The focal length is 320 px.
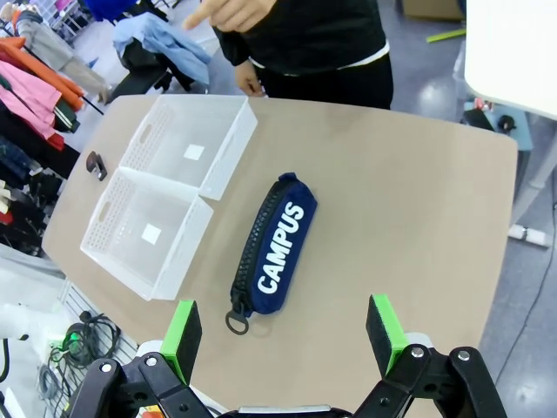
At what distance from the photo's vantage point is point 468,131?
47.1 cm

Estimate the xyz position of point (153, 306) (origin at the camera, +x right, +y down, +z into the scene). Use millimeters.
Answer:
(-252, 184, 586)

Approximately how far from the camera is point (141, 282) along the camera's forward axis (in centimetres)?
59.7

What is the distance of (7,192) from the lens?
4.087 ft

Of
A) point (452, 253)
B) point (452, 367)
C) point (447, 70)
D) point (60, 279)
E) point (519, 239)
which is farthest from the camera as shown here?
point (60, 279)

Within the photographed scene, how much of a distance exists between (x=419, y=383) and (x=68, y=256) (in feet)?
3.11

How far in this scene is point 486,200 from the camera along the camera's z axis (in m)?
0.42

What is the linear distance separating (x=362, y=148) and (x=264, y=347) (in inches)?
14.76

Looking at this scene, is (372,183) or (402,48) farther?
(402,48)

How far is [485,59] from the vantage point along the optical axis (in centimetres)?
51.0

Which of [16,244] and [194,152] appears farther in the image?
[16,244]

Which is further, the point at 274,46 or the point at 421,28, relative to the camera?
the point at 421,28

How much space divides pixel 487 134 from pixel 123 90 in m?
2.31

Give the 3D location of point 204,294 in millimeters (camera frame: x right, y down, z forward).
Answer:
(-134, 143, 552)

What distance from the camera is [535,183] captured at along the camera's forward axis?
0.76 m

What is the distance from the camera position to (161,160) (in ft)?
2.41

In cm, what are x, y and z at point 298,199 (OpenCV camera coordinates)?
(3.1, -2.6, 51.0)

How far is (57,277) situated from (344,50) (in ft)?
7.74

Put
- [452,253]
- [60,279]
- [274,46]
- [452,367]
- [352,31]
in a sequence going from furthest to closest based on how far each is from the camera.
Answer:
[60,279], [274,46], [352,31], [452,253], [452,367]

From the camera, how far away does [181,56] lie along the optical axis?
189.5 centimetres

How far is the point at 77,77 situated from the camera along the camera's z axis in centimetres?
242.2

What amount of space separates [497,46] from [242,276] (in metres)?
0.71

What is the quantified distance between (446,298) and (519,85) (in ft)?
1.48
